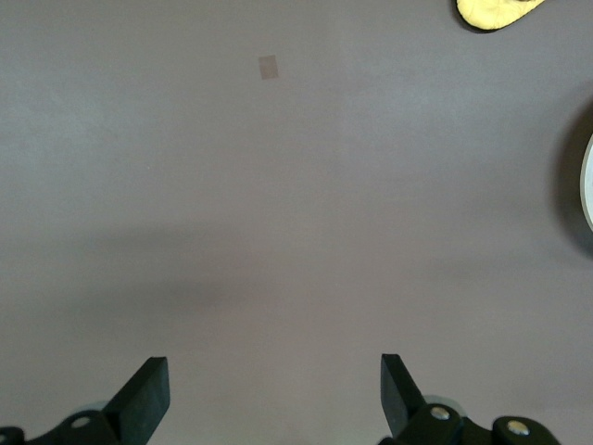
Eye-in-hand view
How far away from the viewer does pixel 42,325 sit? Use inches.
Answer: The depth is 21.8 inches.
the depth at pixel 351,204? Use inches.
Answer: It's 21.1 inches away.
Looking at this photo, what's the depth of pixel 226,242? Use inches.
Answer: 21.3 inches.
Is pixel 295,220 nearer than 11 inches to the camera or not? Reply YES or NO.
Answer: NO
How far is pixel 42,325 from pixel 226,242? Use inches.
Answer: 12.6 inches or so.
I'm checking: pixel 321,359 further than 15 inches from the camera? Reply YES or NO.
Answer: YES
